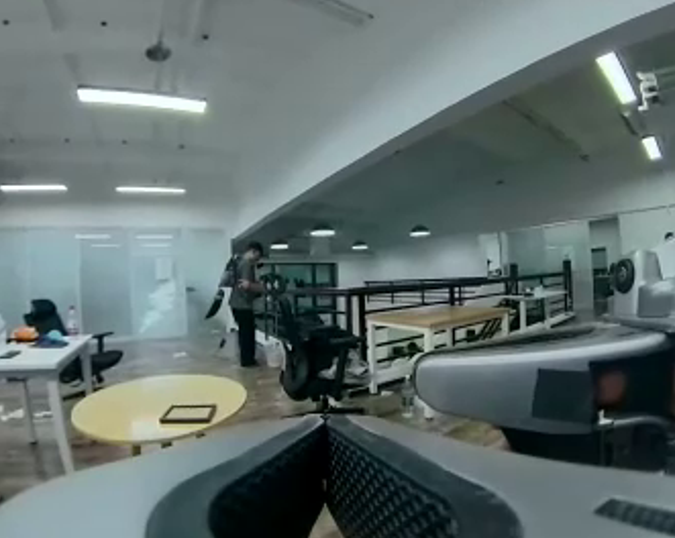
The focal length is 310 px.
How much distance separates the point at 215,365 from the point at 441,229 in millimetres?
5374

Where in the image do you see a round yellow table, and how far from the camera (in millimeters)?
[131,420], 761 millimeters

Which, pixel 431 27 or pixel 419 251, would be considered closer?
pixel 431 27

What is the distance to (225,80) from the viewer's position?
3.440 m

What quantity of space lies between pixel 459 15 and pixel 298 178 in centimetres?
246.7

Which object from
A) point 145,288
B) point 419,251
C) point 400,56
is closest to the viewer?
point 400,56

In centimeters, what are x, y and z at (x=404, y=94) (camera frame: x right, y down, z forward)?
(51.0, -130.1, 209.8)

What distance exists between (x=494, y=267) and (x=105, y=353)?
7.121 metres

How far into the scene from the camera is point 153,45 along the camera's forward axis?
1.759 m

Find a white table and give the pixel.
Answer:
(27,355)

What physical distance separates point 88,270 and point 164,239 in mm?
1687

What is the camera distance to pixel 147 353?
4472 mm

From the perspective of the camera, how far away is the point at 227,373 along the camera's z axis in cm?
349.8

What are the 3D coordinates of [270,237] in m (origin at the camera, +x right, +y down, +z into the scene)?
(-1.509, -0.713, 6.778)

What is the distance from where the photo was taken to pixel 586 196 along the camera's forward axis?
554.8 centimetres

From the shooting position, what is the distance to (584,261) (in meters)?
6.074

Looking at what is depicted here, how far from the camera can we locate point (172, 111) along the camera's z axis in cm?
393.4

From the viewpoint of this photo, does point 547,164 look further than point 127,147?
Yes

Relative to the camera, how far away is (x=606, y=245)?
5.968 metres
